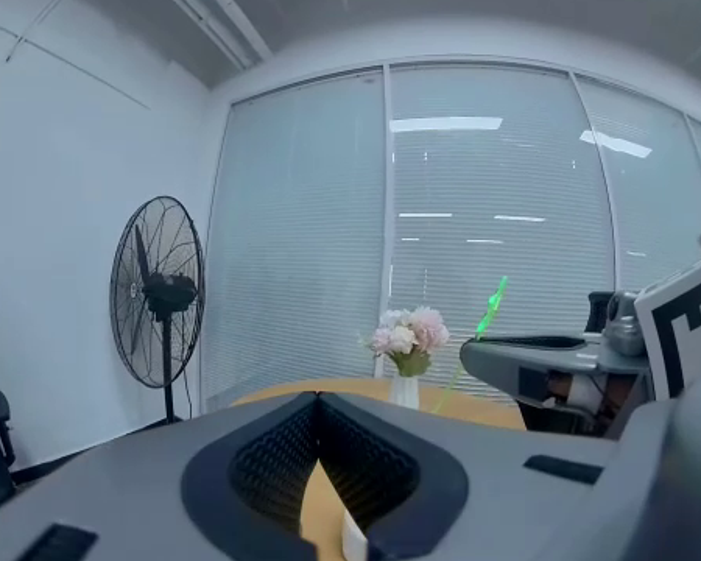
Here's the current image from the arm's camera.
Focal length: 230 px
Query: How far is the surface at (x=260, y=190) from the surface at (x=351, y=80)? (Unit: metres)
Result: Around 0.862 m.
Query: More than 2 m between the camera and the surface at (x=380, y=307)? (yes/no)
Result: No.
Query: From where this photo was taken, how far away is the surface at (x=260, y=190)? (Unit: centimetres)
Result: Around 124.3 cm.
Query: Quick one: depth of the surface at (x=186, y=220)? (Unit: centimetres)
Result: Around 72.0 cm.
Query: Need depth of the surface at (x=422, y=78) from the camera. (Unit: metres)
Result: Around 1.041 m.
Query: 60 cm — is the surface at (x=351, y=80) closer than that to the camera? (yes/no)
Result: No.
